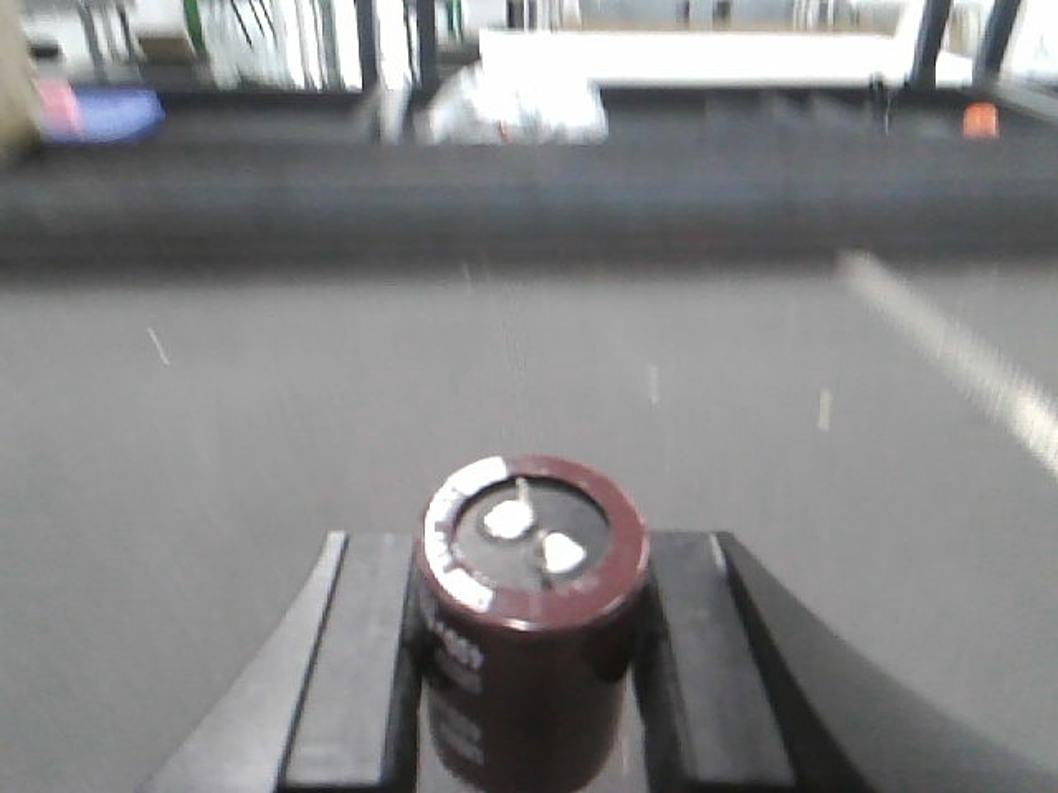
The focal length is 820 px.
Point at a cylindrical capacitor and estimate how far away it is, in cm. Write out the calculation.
Location: (531, 560)
Edges: (424, 624), (633, 624)
Size in the image = 633 − 424 = 209 px
Real size ≈ 2.5 cm
Depth = focal length × real size / size in the image = 820 × 2.5 / 209 = 9.8 cm
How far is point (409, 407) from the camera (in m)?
0.472
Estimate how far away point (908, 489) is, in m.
0.413
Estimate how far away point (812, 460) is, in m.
0.435
